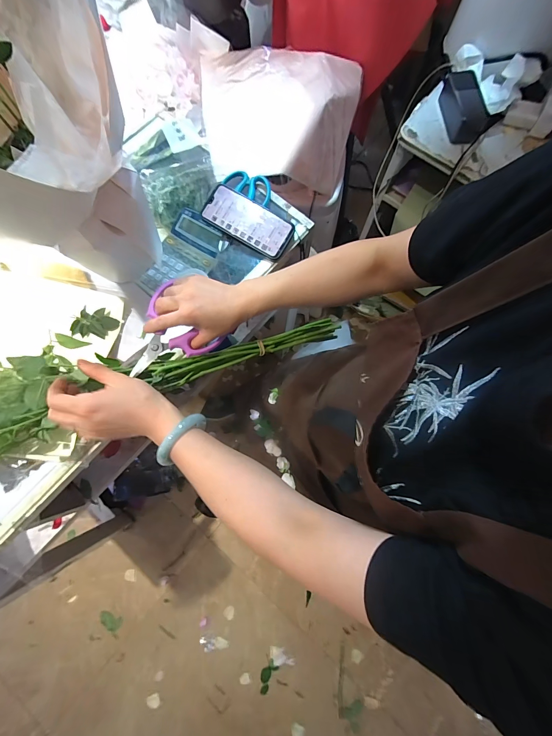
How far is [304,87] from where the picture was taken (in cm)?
64.8

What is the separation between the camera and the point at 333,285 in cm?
41.0

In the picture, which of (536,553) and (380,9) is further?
(380,9)

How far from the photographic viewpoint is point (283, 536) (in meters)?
0.288

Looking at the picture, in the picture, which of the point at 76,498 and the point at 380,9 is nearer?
the point at 76,498

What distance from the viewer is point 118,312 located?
51.0 centimetres

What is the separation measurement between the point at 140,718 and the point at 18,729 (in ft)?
1.436

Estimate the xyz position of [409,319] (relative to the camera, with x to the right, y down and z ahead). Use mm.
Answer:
(124, -45, 282)

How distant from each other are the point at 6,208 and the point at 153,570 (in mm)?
1277

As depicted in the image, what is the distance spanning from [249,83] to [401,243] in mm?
606

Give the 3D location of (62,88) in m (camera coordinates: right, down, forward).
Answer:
(-0.196, -0.257, 0.279)

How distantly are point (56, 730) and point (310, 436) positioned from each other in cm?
150.0

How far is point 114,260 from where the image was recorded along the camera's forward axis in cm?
45.6

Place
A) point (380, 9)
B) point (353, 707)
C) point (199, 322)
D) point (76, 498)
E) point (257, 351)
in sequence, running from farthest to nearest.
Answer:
point (353, 707) → point (380, 9) → point (76, 498) → point (257, 351) → point (199, 322)

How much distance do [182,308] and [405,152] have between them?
0.704 m

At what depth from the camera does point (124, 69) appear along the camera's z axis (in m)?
0.777

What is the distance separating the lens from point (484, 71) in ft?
2.182

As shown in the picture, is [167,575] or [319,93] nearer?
[319,93]

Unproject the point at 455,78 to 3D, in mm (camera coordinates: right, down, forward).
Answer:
(390, -628, 661)

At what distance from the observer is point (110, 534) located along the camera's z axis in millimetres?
1040

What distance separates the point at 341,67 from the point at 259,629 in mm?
1718

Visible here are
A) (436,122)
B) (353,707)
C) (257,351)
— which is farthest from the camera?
(353,707)

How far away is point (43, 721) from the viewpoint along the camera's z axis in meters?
1.052
